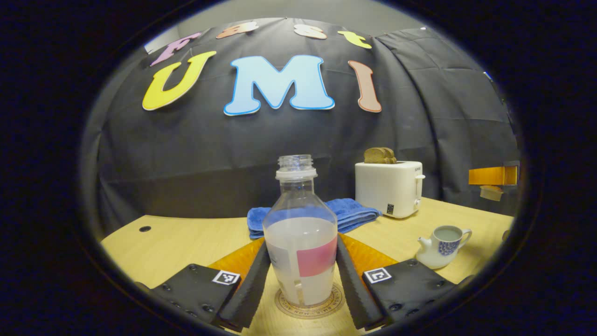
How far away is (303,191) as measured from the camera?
109 millimetres

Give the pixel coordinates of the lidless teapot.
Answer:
(440, 245)

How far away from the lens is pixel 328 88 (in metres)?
0.464

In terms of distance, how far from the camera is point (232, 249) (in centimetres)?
25.8

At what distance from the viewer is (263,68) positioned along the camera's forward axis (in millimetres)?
412

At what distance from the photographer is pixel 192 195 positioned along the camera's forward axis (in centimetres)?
41.9

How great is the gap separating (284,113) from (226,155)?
237mm

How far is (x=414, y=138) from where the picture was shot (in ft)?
1.795

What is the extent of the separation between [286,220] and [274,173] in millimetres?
368

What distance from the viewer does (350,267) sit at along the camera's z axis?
7.5 cm

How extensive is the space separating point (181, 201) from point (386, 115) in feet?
2.984

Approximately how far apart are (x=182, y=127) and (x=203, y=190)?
0.874 feet

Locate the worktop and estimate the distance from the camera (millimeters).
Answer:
[186, 238], 277 millimeters

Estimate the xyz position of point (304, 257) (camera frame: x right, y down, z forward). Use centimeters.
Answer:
(0.5, 7.0, 8.9)

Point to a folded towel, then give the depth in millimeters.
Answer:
(347, 212), 365 millimeters

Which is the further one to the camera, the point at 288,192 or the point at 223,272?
the point at 288,192

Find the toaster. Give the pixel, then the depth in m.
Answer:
[388,188], 0.343 m

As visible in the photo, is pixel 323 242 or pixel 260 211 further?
pixel 260 211

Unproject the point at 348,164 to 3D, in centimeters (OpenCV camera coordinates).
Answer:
(17.5, -3.0, 50.2)

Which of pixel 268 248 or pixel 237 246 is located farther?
pixel 237 246

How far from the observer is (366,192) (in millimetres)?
426

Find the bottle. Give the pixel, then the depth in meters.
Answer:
[301,233], 0.091 meters
